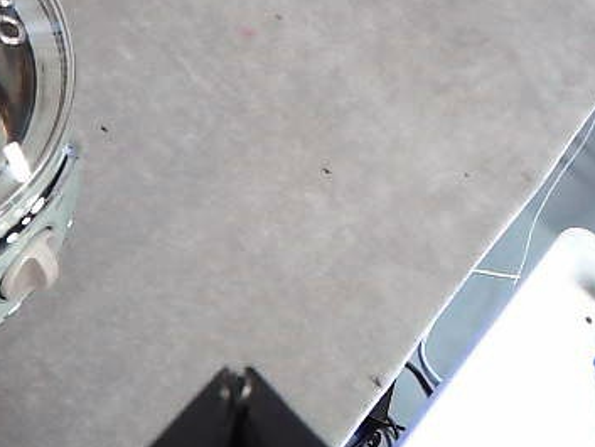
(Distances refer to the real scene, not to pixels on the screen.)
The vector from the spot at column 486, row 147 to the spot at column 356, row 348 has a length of 0.227 metres.
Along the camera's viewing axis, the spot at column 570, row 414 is 0.546 metres out.
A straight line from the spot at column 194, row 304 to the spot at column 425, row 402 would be 0.172 metres long.
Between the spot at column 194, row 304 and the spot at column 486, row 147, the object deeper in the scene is the spot at column 486, row 147.
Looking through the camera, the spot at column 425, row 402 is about 0.520 metres away.
